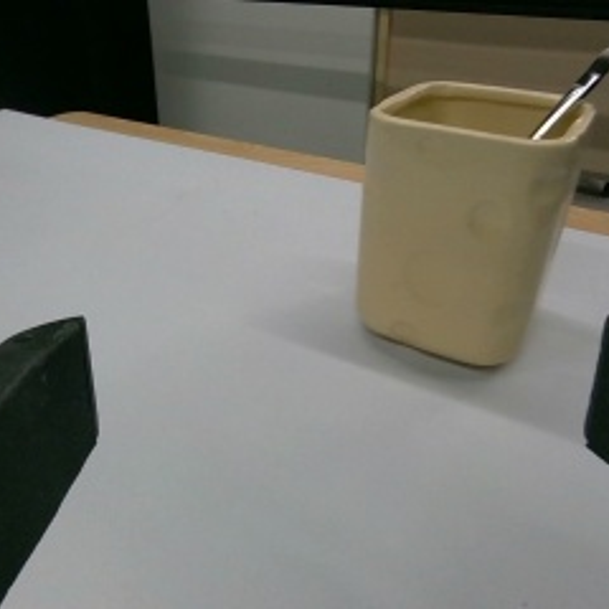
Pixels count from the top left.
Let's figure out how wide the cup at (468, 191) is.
3 inches
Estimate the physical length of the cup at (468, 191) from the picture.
5 inches
